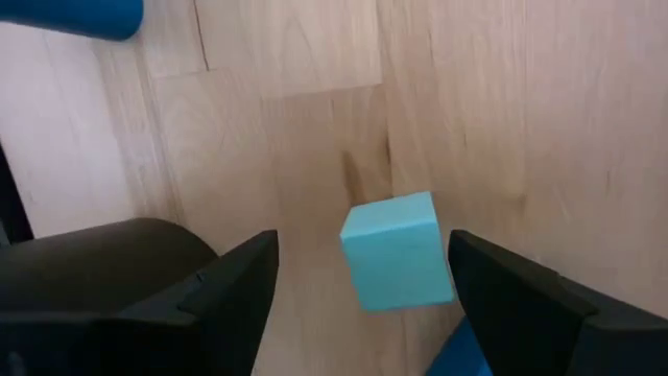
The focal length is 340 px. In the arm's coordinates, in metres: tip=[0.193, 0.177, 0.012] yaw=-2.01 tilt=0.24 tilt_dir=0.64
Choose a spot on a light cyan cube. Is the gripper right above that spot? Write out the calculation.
Light cyan cube: pixel (395, 251)
Spot straight below the gripper: (365, 242)
Offset right in the picture ≈ 0.010 m
Offset up in the picture ≈ 0.000 m
Picture right, in the arm's axes = (cos(yaw), sin(yaw)) = (cos(-2.01), sin(-2.01)) = (-0.425, -0.905)
Picture up, in the arm's axes = (-sin(yaw), cos(yaw)) = (0.905, -0.425)
Move = offset right · picture right + offset up · picture up = 0.010 · (-0.425, -0.905) + 0.000 · (0.905, -0.425) = (-0.004, -0.009) m
Goal = tip + move = (0.193, 0.177) + (-0.004, -0.009) = (0.189, 0.168) m
Distance to move = √((-0.004)² + (-0.009)²) = 0.010 m
Lined up (within 0.02 m)? 0.010 < 0.02, so yes
